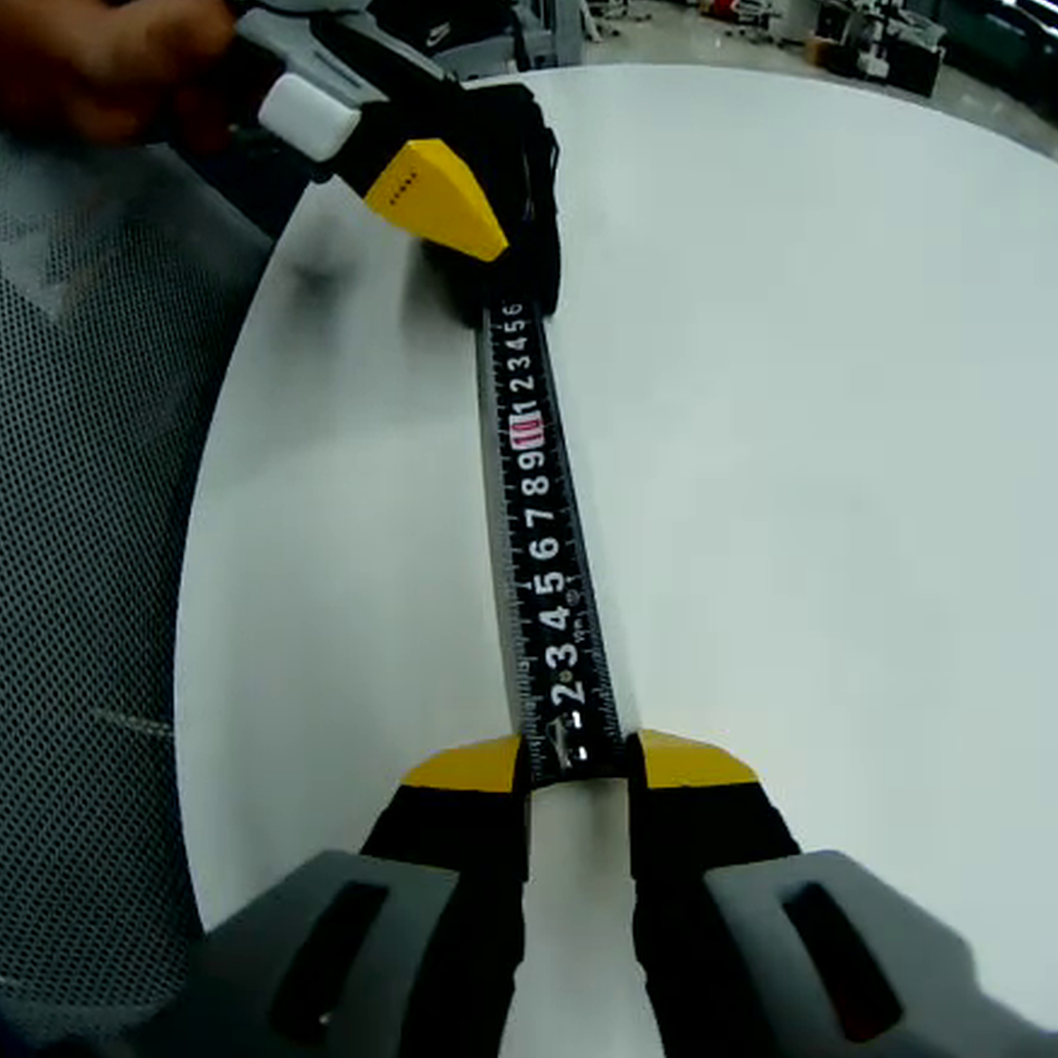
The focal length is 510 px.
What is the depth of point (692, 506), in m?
0.160
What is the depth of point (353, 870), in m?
0.052
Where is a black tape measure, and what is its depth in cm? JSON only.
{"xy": [571, 730], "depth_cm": 11.5}
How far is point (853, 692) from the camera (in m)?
0.129
